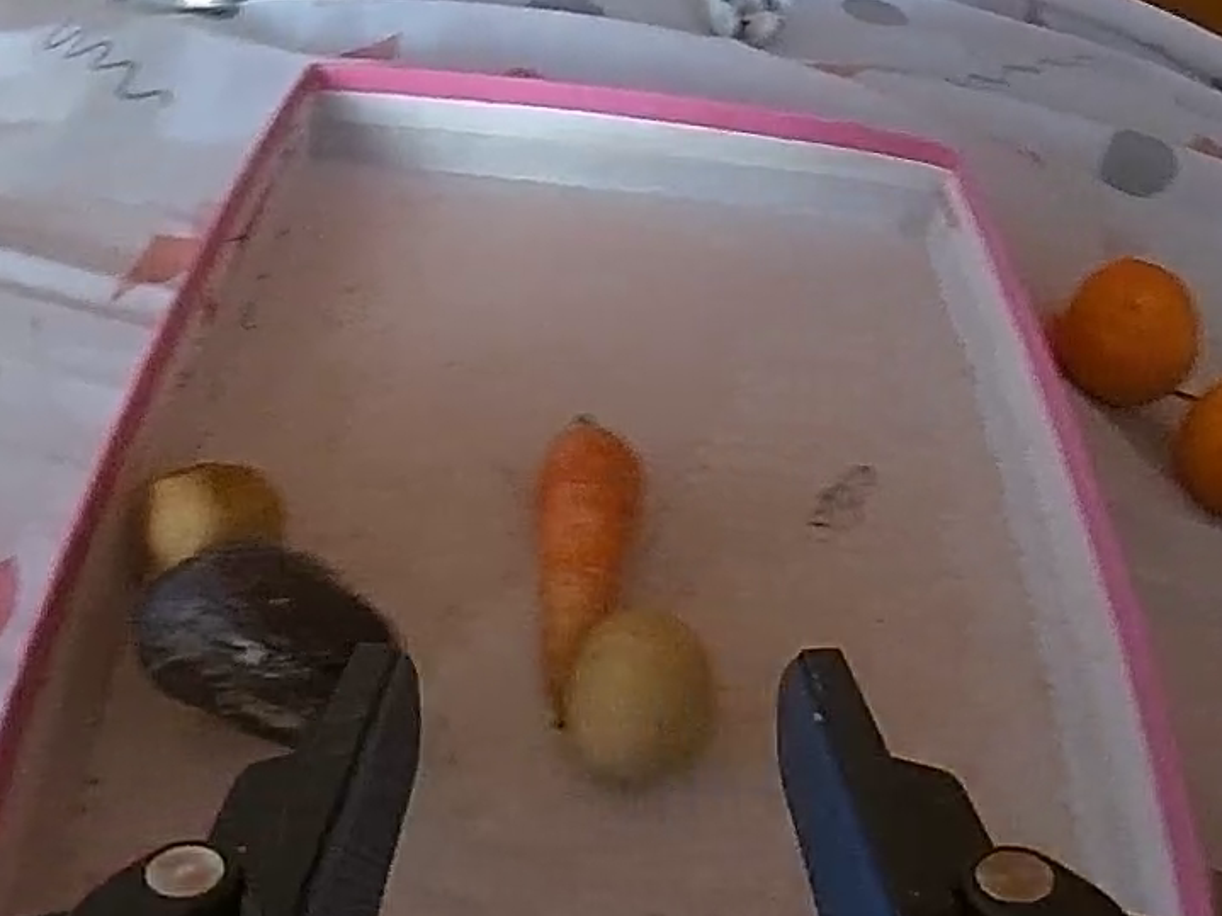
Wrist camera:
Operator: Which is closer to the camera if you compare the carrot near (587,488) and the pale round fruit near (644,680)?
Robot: The nearer one is the pale round fruit.
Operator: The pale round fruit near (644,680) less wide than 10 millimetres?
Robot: No
